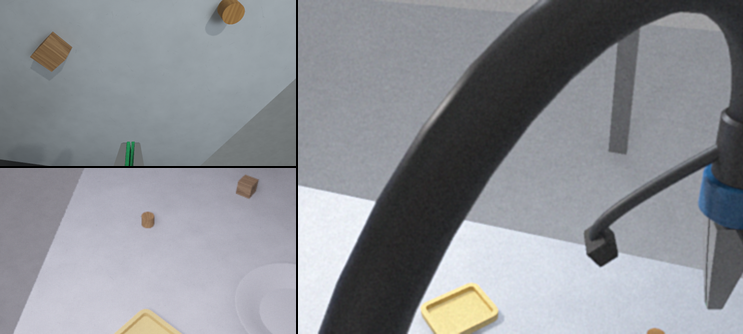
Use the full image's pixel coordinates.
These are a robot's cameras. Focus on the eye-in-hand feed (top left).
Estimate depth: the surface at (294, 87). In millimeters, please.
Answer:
1547 mm.
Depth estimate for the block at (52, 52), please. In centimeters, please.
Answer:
27.3 cm.
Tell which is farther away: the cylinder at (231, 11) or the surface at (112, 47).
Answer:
The surface at (112, 47).
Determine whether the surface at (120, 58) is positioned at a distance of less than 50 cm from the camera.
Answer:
Yes.
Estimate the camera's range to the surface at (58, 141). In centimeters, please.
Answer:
49.2 cm.
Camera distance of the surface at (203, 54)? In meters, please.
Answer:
0.319 m.
